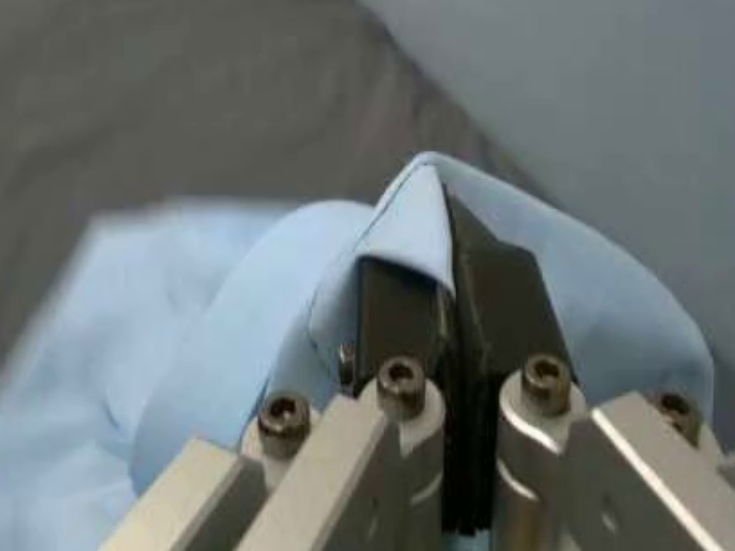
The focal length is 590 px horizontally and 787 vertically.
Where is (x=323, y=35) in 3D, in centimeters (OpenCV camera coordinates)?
(-6.4, -26.4, 84.7)

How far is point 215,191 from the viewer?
636 millimetres

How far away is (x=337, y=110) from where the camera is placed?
726 mm

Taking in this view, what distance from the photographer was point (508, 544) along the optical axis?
0.310 feet

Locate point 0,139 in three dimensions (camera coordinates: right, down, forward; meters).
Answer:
(-0.445, -0.124, 0.711)

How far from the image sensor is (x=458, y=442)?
0.335ft

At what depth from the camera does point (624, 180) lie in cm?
57.2

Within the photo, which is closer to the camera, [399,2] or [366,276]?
[366,276]

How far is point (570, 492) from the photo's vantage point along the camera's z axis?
0.270 feet

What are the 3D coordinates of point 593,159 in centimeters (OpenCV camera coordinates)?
(23.5, -9.1, 59.9)

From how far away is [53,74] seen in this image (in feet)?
2.576

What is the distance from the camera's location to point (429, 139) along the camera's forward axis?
0.698m

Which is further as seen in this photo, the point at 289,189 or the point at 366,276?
the point at 289,189

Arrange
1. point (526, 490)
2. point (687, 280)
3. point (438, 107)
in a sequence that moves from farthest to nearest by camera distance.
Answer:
1. point (438, 107)
2. point (687, 280)
3. point (526, 490)

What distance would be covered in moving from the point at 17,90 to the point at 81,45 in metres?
0.102

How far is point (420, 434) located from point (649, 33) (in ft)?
1.711

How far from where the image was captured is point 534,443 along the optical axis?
0.085 meters

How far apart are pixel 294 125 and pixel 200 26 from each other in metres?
0.250

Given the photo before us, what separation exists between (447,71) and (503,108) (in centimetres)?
11.1

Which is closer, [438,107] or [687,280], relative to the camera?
[687,280]

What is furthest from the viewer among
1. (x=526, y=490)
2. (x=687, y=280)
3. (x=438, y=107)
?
(x=438, y=107)

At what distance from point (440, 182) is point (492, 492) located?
0.179 ft
